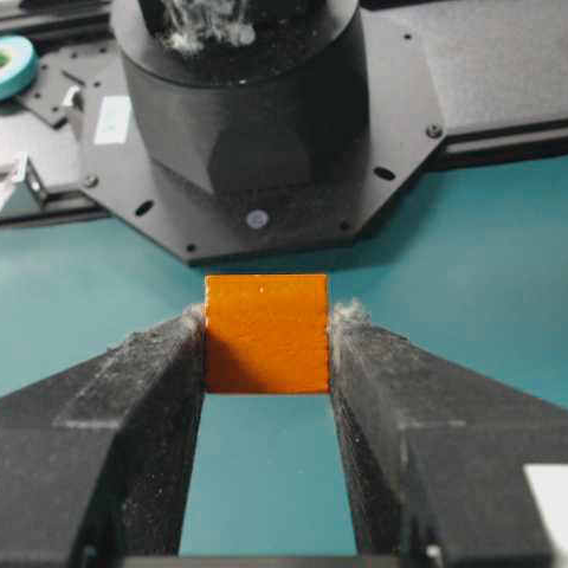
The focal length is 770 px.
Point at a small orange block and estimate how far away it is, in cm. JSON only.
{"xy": [268, 343], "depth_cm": 15.7}
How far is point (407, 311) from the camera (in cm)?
33.6
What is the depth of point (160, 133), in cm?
34.2
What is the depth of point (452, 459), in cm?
8.0
